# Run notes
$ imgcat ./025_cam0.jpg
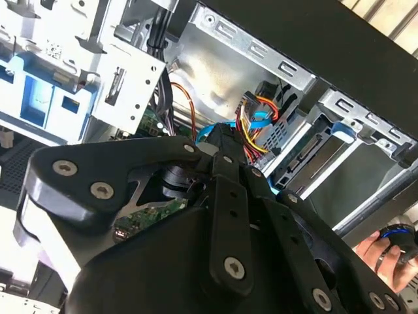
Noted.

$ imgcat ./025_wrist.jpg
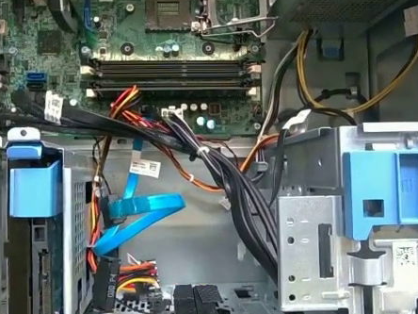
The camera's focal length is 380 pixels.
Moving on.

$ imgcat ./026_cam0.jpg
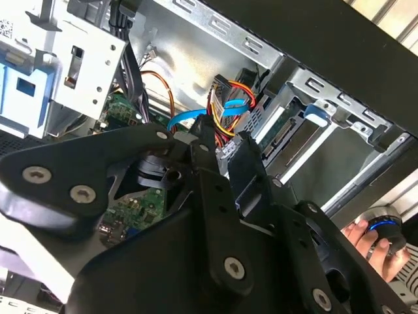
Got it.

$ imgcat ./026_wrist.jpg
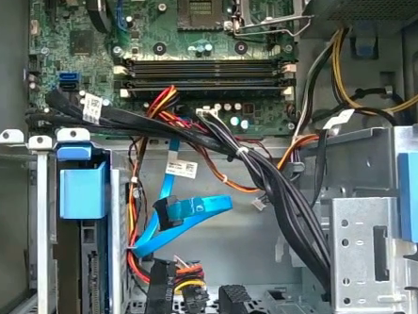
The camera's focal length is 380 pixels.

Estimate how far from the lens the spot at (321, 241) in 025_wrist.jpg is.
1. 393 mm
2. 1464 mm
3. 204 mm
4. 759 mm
3. 204 mm

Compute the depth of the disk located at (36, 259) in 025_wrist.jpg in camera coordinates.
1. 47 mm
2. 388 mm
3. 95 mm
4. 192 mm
4. 192 mm

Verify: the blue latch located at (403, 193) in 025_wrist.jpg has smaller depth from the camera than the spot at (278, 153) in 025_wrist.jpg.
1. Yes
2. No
1. Yes

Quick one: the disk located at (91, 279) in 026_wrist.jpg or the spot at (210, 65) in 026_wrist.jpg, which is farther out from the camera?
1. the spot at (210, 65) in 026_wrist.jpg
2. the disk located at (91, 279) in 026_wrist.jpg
1. the spot at (210, 65) in 026_wrist.jpg

